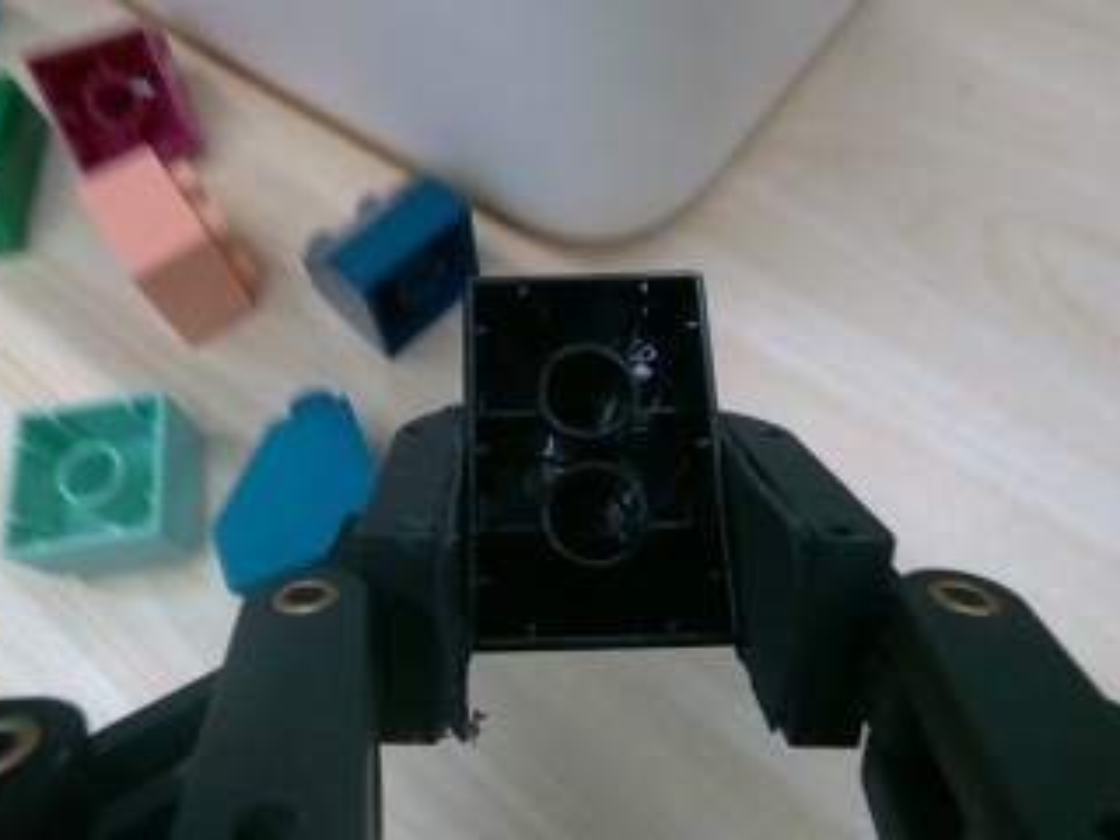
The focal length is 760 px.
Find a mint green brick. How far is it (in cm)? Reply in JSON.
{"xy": [103, 481], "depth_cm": 16.2}
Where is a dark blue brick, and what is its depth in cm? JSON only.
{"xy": [393, 264], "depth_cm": 16.0}
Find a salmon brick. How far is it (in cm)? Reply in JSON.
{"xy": [173, 239], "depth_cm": 16.5}
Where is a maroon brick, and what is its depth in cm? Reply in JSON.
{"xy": [110, 96], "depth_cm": 20.4}
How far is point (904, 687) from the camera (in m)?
0.06
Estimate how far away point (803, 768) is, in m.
0.15
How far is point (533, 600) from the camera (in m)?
0.09
